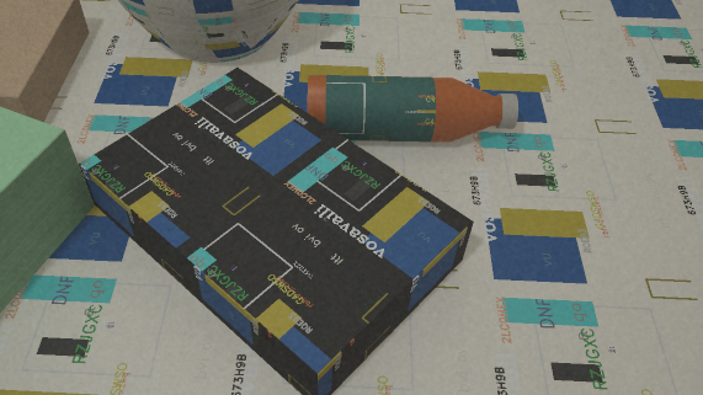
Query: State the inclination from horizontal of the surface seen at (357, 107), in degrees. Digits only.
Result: 47
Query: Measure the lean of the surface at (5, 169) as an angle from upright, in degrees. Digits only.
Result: 90
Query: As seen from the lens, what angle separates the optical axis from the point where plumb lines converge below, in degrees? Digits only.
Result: 41
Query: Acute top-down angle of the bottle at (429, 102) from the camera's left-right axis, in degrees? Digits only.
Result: 1
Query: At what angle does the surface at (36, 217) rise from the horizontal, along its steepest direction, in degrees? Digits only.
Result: 90
